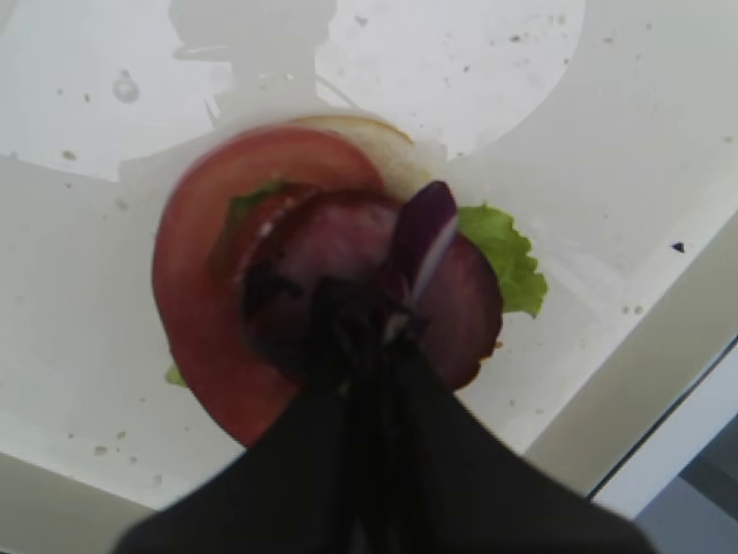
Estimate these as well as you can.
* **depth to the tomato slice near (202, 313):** 138 millimetres
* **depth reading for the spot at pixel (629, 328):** 193 millimetres
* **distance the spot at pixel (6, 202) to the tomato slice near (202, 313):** 60 millimetres
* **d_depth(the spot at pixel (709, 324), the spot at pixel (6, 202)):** 29 millimetres
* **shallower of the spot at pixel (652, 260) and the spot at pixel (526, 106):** the spot at pixel (526, 106)
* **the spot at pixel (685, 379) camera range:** 176 millimetres
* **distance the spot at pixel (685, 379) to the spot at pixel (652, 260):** 38 millimetres
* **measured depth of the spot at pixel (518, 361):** 191 millimetres
